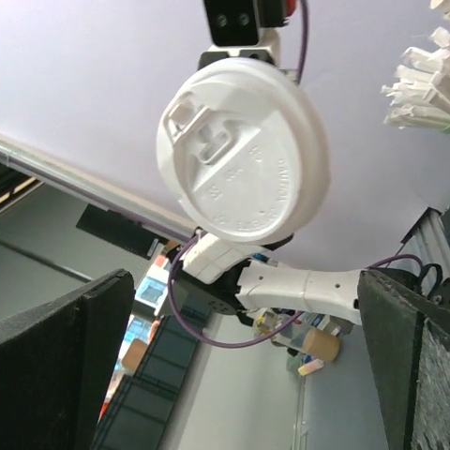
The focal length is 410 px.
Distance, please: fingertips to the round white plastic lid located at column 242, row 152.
6.3cm away.
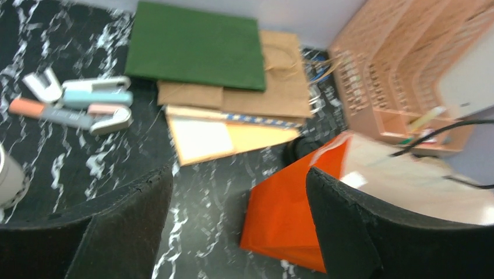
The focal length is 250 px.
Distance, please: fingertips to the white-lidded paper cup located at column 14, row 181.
33.3cm away.
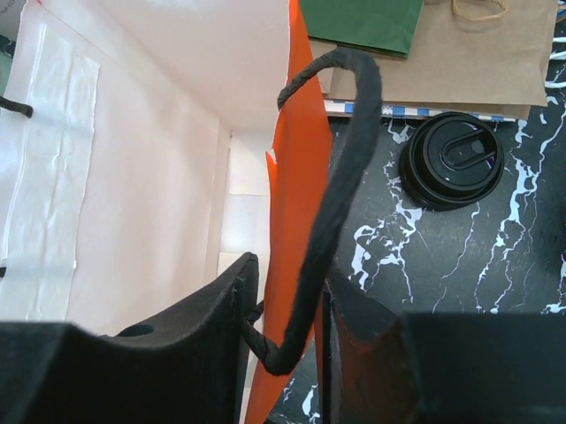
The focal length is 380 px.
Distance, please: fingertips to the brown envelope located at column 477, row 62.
30.5cm away.
